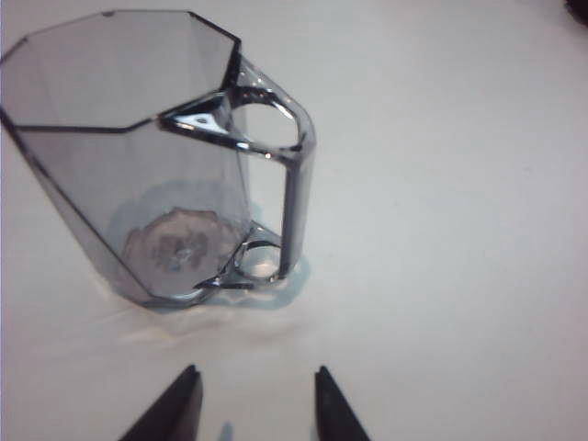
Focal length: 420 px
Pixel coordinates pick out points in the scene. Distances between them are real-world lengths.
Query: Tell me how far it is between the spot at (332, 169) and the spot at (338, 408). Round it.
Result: 18 cm
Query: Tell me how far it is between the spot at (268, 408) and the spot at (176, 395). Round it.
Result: 9 cm
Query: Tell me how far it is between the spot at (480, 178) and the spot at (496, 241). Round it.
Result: 5 cm
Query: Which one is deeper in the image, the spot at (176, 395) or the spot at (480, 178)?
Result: the spot at (480, 178)
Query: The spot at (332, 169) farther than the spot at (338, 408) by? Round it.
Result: 17 cm
